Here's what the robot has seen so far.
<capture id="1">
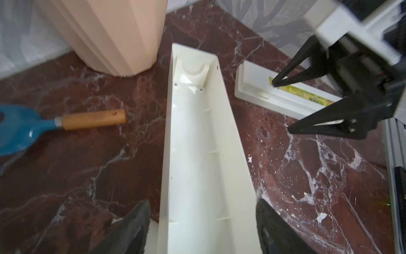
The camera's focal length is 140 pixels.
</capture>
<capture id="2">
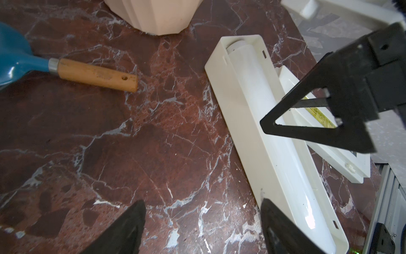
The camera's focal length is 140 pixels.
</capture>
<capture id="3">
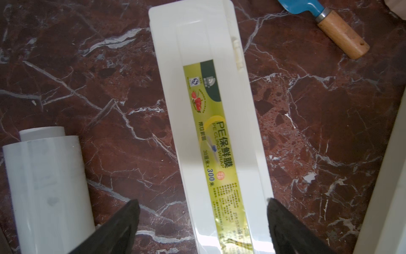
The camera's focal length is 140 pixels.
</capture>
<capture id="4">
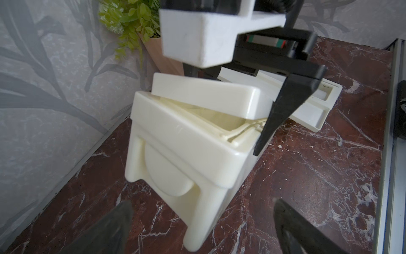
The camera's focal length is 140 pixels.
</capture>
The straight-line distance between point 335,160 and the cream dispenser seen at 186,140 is 457 mm.
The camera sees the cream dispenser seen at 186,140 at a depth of 84 mm.
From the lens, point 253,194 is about 353 mm away.
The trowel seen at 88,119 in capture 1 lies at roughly 209 mm from the camera.
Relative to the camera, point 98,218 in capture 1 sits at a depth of 180 mm.
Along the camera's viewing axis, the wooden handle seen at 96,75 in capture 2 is 168 mm out.
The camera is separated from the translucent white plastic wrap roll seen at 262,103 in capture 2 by 221 mm.
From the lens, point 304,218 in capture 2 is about 193 mm away.
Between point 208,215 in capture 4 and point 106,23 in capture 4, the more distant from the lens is point 106,23 in capture 4.
